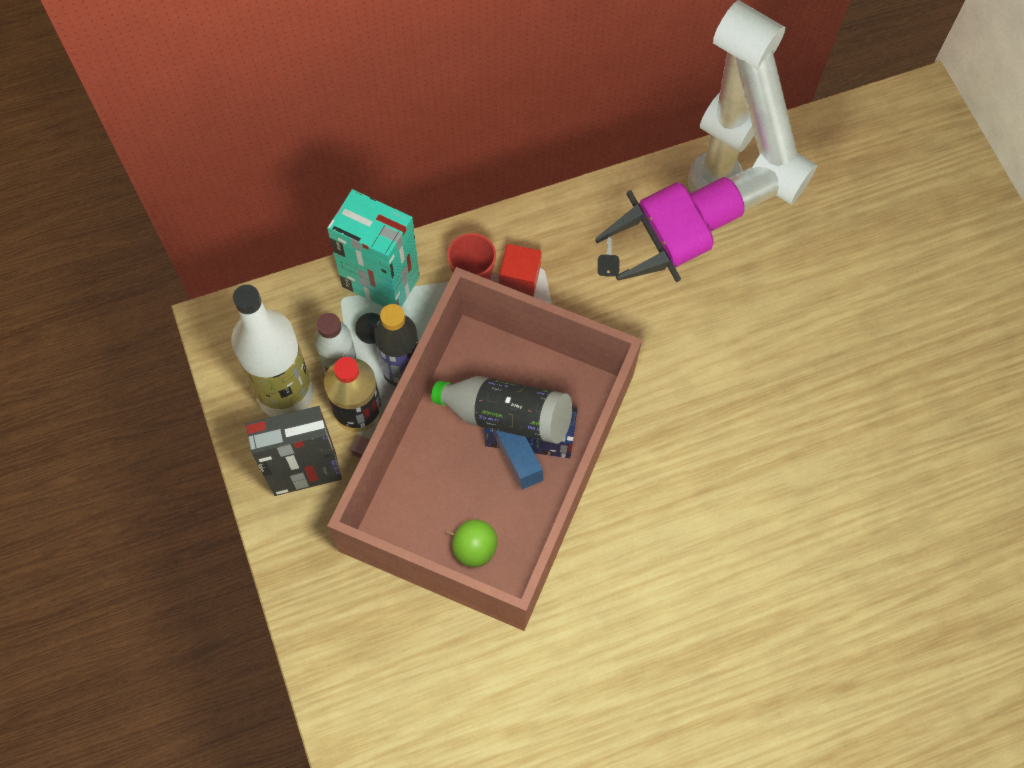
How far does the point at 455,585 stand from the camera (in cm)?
159.3

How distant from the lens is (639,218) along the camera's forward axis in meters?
1.614

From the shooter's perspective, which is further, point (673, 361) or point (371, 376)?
point (673, 361)

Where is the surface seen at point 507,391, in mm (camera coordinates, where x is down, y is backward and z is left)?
(9, -1620, 6)

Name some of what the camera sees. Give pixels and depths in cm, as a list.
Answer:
- cube (520, 269): 180.4 cm
- box (374, 250): 167.7 cm

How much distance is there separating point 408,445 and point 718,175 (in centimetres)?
57.3

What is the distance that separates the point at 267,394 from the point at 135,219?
3.782ft

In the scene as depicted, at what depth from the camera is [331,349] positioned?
1.695m

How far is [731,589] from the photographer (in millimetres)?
1691

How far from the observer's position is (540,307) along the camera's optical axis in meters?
1.704

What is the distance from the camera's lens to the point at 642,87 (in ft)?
7.428

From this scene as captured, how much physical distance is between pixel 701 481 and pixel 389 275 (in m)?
0.491

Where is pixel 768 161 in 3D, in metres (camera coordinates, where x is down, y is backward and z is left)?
(-0.272, -1.619, -0.314)

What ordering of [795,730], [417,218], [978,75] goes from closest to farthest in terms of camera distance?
[795,730] < [978,75] < [417,218]

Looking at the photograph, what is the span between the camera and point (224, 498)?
8.104 ft

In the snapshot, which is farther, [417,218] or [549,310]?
[417,218]

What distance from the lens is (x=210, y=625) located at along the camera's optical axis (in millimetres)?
2381

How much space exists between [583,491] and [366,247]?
422 mm
